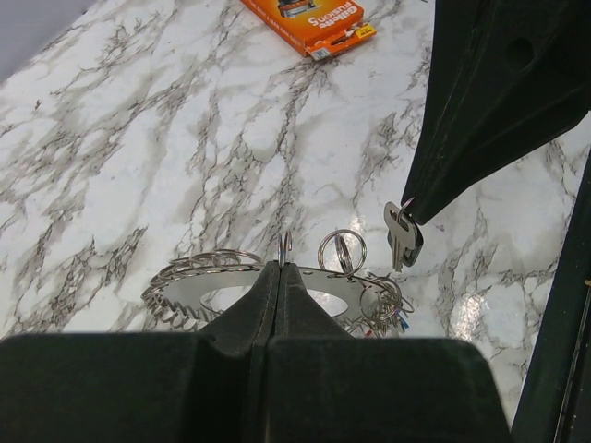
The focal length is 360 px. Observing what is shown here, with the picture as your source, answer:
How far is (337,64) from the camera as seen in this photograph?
0.467m

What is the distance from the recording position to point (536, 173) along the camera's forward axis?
37.9cm

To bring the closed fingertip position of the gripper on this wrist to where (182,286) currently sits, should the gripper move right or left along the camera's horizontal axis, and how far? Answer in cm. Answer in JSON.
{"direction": "left", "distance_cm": 4.9}

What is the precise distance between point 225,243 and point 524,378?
0.290 meters

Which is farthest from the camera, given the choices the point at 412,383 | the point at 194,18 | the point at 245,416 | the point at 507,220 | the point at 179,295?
the point at 194,18

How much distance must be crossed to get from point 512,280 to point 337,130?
238 millimetres

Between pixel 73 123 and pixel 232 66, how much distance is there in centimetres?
21.4

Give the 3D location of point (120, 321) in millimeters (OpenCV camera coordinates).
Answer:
(-166, 90, 337)

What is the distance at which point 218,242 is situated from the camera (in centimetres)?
36.6

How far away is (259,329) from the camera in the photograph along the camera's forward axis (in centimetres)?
8.2

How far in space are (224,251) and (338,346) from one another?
33.3 centimetres

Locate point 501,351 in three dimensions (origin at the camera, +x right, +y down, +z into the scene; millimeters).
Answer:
(174, 107, 306)

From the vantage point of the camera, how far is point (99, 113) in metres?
0.455

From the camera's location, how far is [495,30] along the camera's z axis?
0.361 ft

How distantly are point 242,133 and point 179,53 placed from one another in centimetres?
17.5

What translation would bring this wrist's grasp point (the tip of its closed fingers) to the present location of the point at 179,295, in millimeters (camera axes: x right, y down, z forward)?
(-53, 16, 30)

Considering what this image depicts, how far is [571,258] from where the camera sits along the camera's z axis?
33.9cm

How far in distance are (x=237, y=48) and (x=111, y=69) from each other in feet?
0.575

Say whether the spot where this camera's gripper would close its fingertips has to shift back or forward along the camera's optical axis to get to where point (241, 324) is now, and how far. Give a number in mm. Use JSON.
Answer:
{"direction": "back", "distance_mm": 64}

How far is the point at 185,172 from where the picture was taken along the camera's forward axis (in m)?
0.407

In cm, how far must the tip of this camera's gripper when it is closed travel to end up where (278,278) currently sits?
2.4

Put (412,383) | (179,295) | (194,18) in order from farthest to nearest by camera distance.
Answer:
(194,18) > (179,295) > (412,383)

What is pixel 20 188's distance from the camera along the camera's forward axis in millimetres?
411

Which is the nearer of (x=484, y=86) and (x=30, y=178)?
(x=484, y=86)

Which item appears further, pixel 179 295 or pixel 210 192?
pixel 210 192

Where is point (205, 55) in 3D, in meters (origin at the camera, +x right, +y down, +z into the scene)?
(-0.126, -0.232, 0.490)

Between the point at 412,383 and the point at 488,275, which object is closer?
the point at 412,383
